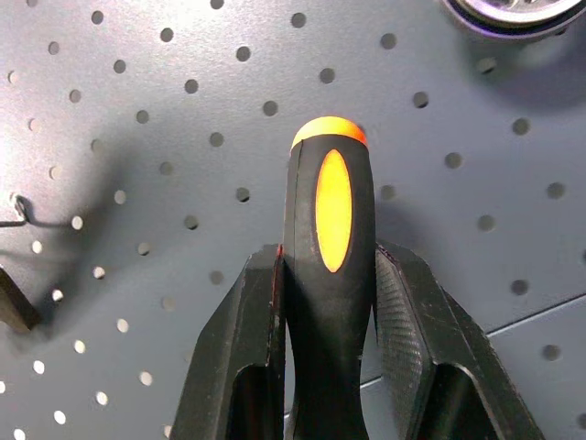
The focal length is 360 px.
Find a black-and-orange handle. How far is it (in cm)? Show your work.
Pixel: (328, 242)
Edge pixels: (287, 278), (374, 278)
Apparent size = 374 - 287 = 87 px
Physical size ≈ 2.1 cm
Distance = focal length × physical size / apparent size = 360 × 2.1 / 87 = 8.7 cm
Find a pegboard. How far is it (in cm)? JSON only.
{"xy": [151, 115], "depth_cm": 16.4}
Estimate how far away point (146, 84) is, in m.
0.16
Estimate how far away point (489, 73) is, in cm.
13.3
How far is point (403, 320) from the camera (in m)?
0.07
